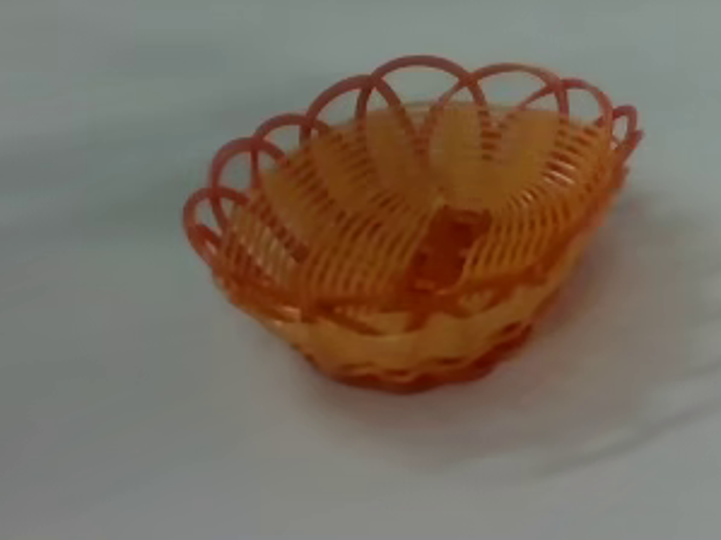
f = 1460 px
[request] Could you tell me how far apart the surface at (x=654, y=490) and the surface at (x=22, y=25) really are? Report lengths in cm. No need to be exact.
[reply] 52
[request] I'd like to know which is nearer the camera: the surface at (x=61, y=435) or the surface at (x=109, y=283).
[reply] surface at (x=61, y=435)
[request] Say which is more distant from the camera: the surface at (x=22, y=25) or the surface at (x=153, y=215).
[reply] surface at (x=22, y=25)
